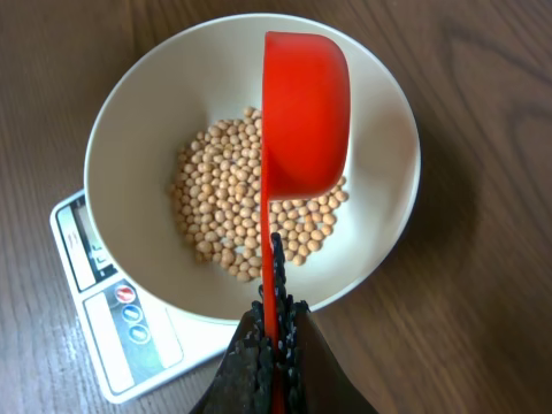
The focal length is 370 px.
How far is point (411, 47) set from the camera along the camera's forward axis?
319mm

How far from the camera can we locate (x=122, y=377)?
24.0cm

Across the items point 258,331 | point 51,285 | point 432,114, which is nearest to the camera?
point 258,331

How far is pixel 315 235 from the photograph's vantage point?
231 millimetres

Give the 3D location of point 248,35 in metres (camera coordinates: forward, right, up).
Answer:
(0.218, -0.016, 0.101)

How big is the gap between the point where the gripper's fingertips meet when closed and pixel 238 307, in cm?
9.6

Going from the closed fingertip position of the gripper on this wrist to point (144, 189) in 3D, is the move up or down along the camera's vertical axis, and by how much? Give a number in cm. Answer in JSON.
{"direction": "up", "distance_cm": 4.5}

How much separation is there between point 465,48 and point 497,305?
0.684 ft

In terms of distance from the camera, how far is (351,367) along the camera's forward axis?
0.810ft

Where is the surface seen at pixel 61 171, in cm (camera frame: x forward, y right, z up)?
(30.6, -18.0, 2.9)

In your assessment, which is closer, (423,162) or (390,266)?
(390,266)

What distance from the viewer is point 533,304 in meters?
0.251

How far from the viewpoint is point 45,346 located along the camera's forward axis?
0.264 metres

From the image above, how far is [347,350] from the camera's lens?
0.250 meters

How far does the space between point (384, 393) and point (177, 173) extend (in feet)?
0.647

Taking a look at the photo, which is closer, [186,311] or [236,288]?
[186,311]

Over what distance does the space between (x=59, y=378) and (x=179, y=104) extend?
0.208m

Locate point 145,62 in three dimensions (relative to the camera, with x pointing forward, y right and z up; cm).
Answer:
(20.7, -7.4, 8.1)

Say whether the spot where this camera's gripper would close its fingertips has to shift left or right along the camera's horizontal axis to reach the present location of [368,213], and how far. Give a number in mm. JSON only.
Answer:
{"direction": "right", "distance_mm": 56}

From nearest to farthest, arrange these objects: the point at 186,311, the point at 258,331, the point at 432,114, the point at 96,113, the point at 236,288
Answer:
the point at 258,331 → the point at 186,311 → the point at 236,288 → the point at 432,114 → the point at 96,113

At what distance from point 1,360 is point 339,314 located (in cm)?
24.5

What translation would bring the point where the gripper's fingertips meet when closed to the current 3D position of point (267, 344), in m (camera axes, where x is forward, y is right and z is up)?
(-0.016, 0.001, 0.005)

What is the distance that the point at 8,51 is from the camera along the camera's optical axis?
1.155ft

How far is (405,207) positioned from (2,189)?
31.9 centimetres

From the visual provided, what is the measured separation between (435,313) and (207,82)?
215 millimetres

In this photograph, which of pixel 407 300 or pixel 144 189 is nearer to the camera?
pixel 144 189

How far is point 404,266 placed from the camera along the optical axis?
0.264m
